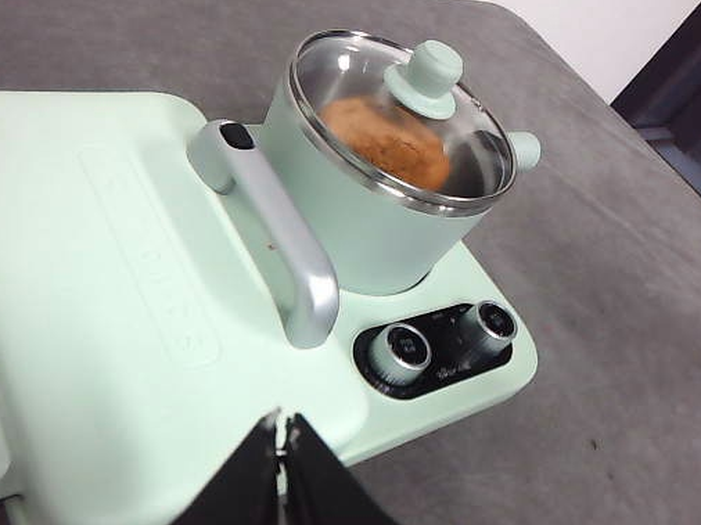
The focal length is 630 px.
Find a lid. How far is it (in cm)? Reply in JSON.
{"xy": [387, 110], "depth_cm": 38.5}
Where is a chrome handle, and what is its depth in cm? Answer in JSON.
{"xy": [226, 158], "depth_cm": 34.3}
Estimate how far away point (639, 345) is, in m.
0.595
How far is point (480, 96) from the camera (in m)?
0.786
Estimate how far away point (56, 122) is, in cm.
35.8
